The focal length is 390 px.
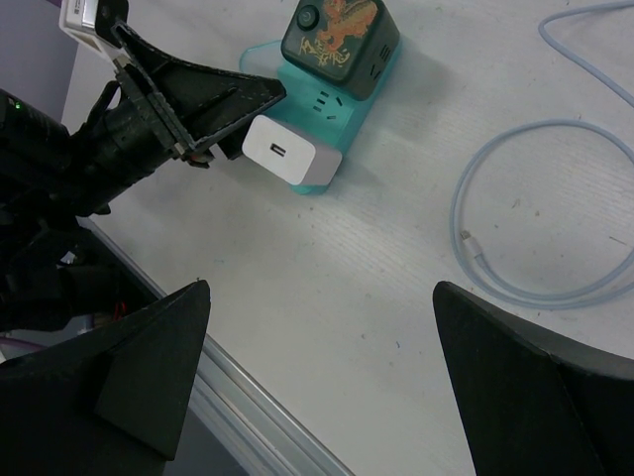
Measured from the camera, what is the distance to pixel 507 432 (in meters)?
0.091

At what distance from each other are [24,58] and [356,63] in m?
0.567

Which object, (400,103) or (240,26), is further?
(240,26)

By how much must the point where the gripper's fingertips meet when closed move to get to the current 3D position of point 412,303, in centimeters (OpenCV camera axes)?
(7.2, 3.0, 16.3)

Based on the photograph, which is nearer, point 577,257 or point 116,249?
point 577,257

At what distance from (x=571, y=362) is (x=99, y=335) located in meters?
0.104

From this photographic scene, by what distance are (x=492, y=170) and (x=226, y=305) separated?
0.295m

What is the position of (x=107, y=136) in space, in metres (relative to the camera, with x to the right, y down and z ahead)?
(-0.165, -0.082, 0.292)

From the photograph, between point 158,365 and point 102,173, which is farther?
point 102,173

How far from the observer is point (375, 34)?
24.4 cm

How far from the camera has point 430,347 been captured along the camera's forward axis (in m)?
0.306

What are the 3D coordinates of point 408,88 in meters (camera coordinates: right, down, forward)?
(0.067, -0.124, 0.309)

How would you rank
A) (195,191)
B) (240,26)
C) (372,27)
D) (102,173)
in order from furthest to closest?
(195,191)
(240,26)
(102,173)
(372,27)

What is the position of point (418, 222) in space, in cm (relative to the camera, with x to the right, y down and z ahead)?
(7.4, -1.7, 30.8)

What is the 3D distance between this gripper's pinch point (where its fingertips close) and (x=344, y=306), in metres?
0.200

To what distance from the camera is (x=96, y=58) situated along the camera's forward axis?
0.543 m

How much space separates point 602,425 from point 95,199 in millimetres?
359

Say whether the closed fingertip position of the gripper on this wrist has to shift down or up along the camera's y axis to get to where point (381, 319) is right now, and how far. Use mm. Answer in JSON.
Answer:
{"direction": "down", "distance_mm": 45}

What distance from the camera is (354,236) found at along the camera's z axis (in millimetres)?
338

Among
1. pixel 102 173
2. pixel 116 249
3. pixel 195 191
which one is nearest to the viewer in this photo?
pixel 102 173

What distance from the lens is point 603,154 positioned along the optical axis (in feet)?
0.799

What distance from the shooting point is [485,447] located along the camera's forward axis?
103 mm

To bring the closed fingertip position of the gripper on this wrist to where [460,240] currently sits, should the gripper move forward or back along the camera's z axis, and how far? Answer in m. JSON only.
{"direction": "forward", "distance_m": 0.142}

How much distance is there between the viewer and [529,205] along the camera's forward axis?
0.267 metres

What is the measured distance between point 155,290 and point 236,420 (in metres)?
0.189

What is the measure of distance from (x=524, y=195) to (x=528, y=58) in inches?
3.70

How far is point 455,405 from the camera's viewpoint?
0.297 metres
